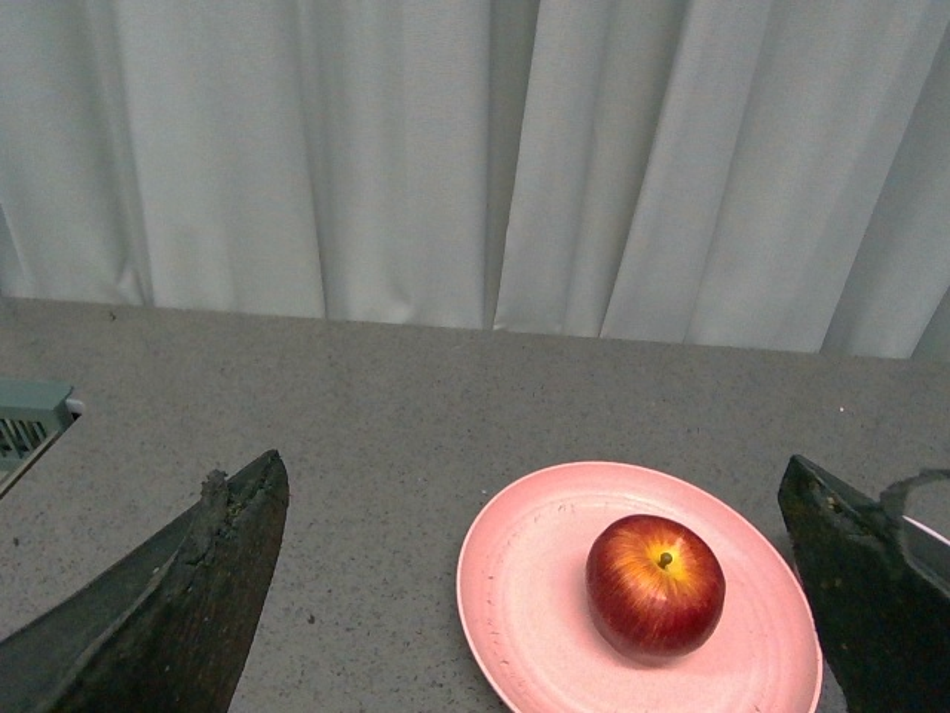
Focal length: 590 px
- the plate at (539, 649) gripper-relative location (mm): right 31; down 268; forward 149
